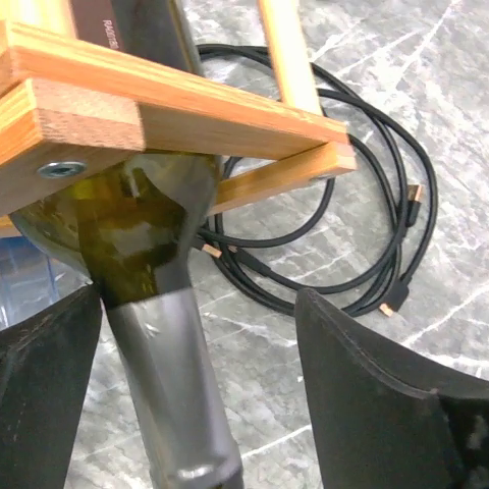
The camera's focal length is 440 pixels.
Query: Does the end effector have to travel left to line up with the wine bottle at (117,224)? Answer in JSON.
Result: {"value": true}
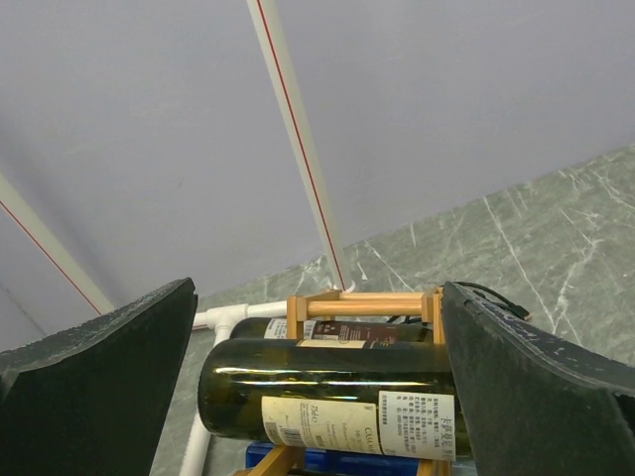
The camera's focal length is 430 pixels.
Query: Does the end effector have to travel left to line up with the green white-labelled bottle at (255,327)? Answer in JSON.
Result: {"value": true}
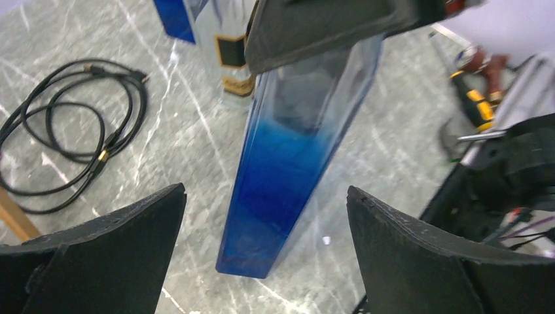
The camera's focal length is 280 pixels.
Query: Does the end effector have to travel left to line up with the blue bottle at (311,91)? Answer in JSON.
Result: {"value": false}
